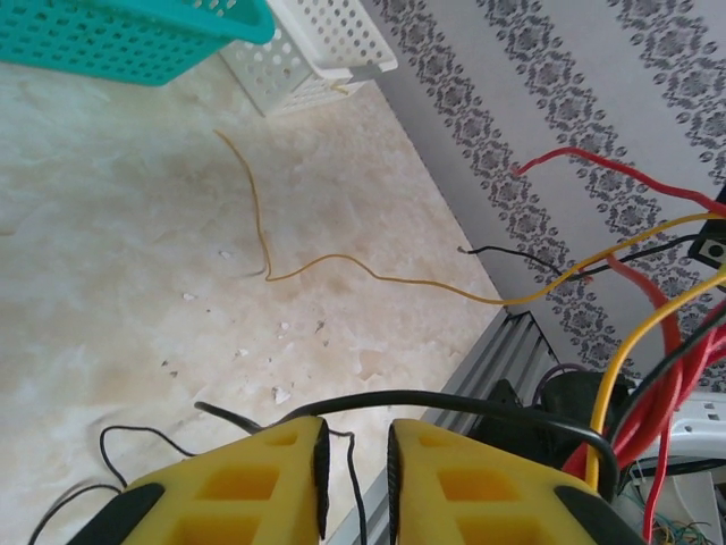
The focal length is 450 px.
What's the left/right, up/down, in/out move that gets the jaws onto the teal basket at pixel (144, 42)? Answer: That's 5.6 in left, 3.2 in up and 10.2 in forward.
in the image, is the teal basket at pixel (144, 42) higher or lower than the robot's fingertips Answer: In the image, the teal basket at pixel (144, 42) appears higher than the robot's fingertips.
